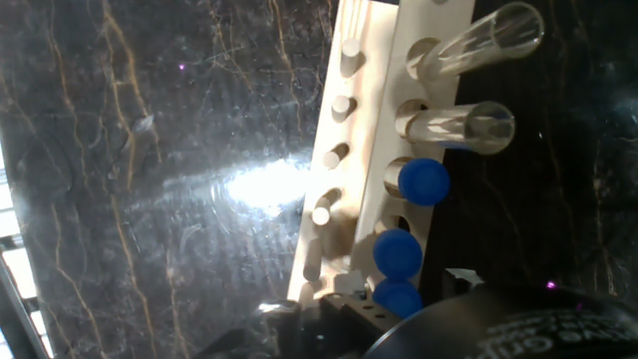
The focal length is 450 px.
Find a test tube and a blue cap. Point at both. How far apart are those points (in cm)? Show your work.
Test tube: at (473, 128), depth: about 14.4 cm
Blue cap: at (424, 178), depth: about 19.3 cm
Offset in the image plane: about 1.6 cm
Depth offset = 19.3 - 14.4 = 4.9 cm
Distance = sqrt(offset in the image plane^2 + depth offset^2) = sqrt(1.6^2 + 4.9^2) = 5.2 cm
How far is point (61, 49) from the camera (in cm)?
29.9
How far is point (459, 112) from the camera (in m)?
0.151
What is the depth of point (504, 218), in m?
0.308
